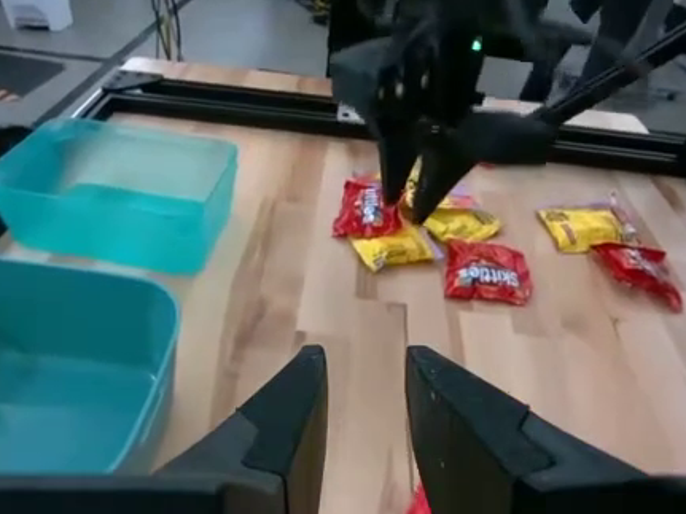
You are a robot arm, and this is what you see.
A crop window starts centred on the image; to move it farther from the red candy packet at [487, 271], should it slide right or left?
left
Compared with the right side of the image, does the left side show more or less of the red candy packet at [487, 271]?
less
